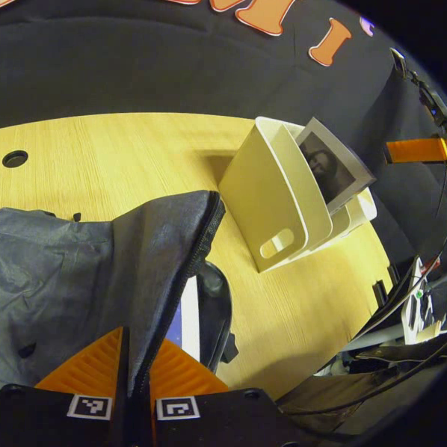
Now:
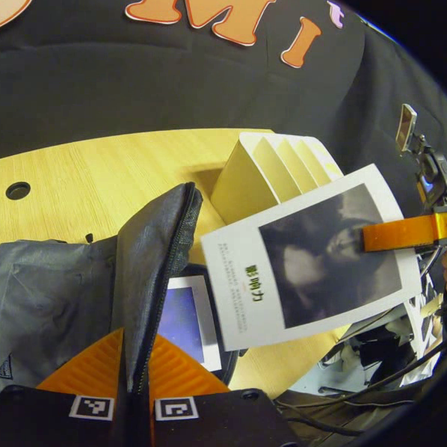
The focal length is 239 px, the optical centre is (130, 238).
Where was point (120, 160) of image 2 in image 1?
[127, 137]
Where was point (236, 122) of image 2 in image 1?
[256, 113]
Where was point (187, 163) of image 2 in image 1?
[198, 146]
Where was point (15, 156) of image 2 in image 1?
[18, 126]
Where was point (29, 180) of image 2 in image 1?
[28, 149]
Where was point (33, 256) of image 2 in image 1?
[15, 226]
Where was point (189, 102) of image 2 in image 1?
[208, 85]
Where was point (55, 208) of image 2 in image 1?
[49, 178]
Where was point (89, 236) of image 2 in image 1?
[78, 213]
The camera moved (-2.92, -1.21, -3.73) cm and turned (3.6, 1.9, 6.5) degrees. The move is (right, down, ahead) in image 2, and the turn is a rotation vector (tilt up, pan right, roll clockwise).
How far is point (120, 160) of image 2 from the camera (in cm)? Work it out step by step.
Same point in image 1: (127, 137)
Lens distortion: too large to triangulate
Estimated depth ~ 57.1 cm
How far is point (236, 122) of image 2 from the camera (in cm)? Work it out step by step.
Same point in image 1: (256, 113)
Lens distortion: too large to triangulate
Estimated depth ~ 71.8 cm
